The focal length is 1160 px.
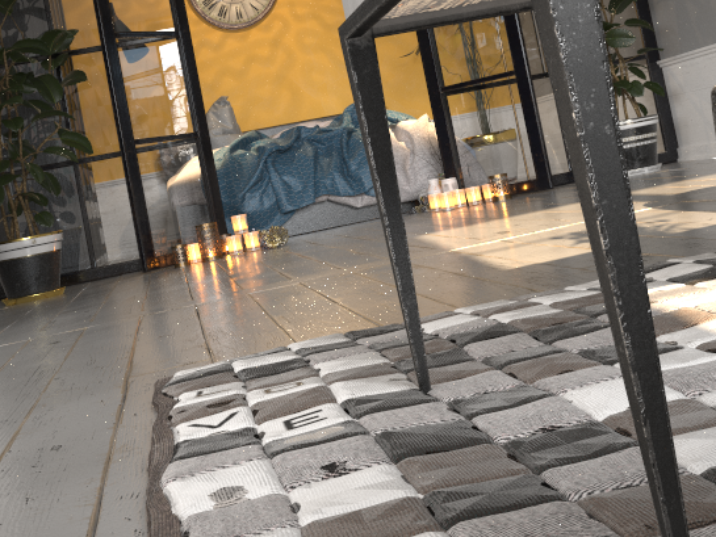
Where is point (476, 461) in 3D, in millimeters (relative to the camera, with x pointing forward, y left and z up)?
(1065, -105, -169)

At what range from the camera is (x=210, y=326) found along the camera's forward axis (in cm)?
280

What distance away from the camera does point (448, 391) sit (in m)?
1.37

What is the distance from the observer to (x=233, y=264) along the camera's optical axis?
515 centimetres

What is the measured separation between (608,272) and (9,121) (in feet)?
16.5

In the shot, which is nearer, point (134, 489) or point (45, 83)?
point (134, 489)

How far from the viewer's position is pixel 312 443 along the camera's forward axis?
1.22 metres

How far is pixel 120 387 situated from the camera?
2.07 m

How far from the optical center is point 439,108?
6.46 meters

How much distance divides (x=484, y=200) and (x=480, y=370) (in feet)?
16.4

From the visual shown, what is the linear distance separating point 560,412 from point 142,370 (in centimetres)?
126

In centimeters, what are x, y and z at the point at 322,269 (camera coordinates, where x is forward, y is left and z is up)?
(388, 12, 0)

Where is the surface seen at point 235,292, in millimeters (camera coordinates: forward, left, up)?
(3646, 377, -70)

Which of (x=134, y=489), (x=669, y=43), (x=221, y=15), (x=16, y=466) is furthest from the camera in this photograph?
(x=221, y=15)

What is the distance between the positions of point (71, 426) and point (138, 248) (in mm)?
4079

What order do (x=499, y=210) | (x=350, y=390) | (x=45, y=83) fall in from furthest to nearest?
1. (x=45, y=83)
2. (x=499, y=210)
3. (x=350, y=390)

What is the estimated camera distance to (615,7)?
633 centimetres

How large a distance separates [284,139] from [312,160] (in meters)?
0.29

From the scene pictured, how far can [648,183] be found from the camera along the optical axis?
516 centimetres

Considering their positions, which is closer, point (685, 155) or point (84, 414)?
point (84, 414)

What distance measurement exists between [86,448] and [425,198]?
5.17 metres

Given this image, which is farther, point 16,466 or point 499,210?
point 499,210

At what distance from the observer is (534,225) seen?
13.1ft
